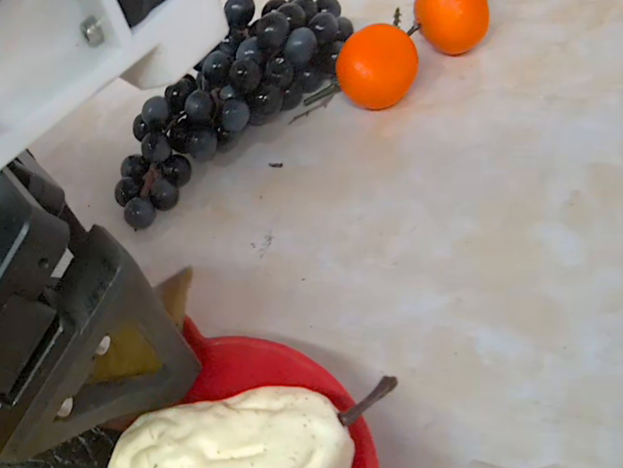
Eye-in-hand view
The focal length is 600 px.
Estimate how far from the lens the surface at (184, 193) is. Report lengths in millimeters. A rough figure will do. Number only.
371

What depth would a depth sensor at the camera report for the surface at (26, 203)? Report lengths in millimeters. A rough figure will do. Number only.
135

distance from camera to the surface at (559, 155)? Report lengths in millimeters. A rough figure will do. Number only.
358

Work out how far the surface at (432, 176) is from the camera's viewpoint. Report lengths in millimeters. A rough figure will do. Number only.
359

What is the distance between the camera and the surface at (364, 379)? Report lengths in millimeters. A rough figure will do. Number only.
283

How long would a straight line from the surface at (26, 203) to the surface at (39, 244) be? Report lengths in millimeters. A rough figure will do. Number only.
10

Is the distance from the camera to the surface at (486, 316) smaller than the distance from the camera to the surface at (39, 244)? Answer yes or no.
No

Estimate the distance that separates the surface at (364, 379) and the surface at (486, 316). Report lengths in millimeters. A rough figure will do. Number only.
58

